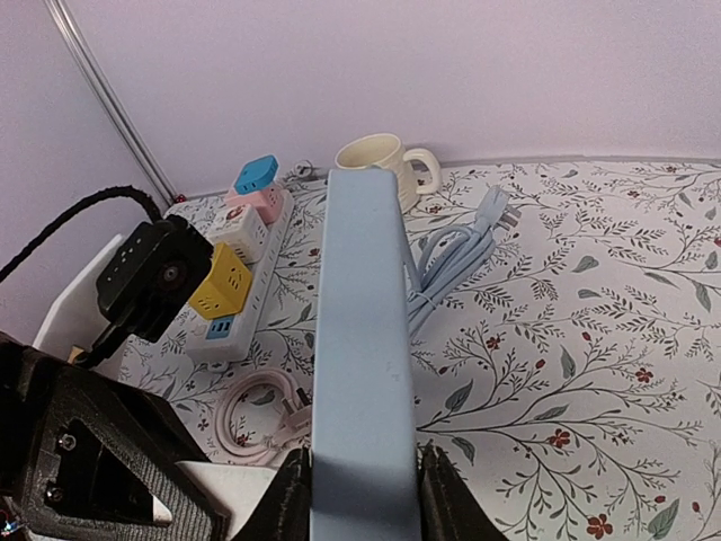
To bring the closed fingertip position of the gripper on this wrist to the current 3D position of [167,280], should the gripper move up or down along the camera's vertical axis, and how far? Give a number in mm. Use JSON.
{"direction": "up", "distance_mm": 47}

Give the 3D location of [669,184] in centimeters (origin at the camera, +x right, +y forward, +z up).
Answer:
(39.2, 37.3, 10.7)

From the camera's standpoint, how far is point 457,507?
0.063 meters

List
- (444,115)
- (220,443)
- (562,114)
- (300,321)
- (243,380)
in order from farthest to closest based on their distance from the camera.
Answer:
(444,115)
(562,114)
(300,321)
(243,380)
(220,443)

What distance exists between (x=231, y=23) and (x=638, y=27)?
594 mm

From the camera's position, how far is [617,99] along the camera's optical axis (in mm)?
407

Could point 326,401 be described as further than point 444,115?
No

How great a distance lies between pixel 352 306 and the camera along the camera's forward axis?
11.0cm

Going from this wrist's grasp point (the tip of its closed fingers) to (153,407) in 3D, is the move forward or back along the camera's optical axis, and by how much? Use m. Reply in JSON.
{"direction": "forward", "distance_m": 0.046}

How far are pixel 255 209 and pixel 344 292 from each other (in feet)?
1.294

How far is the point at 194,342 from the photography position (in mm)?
407

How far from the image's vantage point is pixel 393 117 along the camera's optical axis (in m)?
0.559

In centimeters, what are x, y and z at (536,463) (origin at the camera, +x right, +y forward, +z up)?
(12.7, 23.6, -14.2)

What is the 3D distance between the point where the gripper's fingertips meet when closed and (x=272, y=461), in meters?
0.256

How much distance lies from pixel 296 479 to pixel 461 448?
22.9 centimetres

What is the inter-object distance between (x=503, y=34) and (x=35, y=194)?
2.845ft

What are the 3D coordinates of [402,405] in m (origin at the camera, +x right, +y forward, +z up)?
(0.010, 0.091, -0.034)

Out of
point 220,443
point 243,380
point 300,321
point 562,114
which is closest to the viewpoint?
point 220,443

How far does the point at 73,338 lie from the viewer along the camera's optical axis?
0.428 feet

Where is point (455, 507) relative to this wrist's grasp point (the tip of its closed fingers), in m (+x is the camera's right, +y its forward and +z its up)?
(0.017, -0.031, 0.006)

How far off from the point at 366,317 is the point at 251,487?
6.2 cm

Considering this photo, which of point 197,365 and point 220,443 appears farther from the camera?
point 197,365

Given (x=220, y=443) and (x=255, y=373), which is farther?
(x=255, y=373)

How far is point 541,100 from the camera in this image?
18.02 inches

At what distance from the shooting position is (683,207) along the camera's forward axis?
341mm

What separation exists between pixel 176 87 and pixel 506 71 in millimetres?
594

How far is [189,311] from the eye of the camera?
1.650ft
